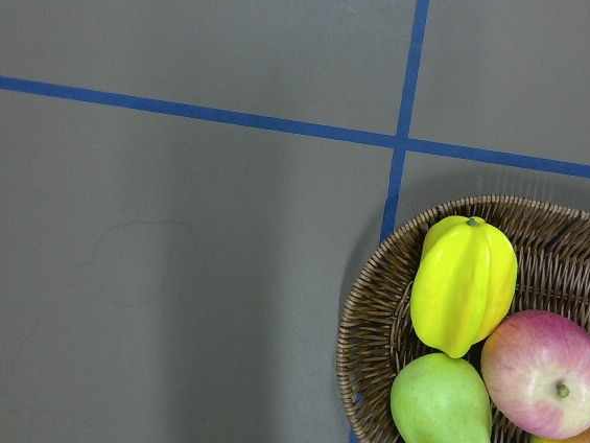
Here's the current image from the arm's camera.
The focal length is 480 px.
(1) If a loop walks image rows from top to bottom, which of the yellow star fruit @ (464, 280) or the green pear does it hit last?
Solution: the green pear
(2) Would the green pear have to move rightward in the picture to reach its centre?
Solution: no
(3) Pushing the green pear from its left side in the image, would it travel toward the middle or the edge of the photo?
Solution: the edge
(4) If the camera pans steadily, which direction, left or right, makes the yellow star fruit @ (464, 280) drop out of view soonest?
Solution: left
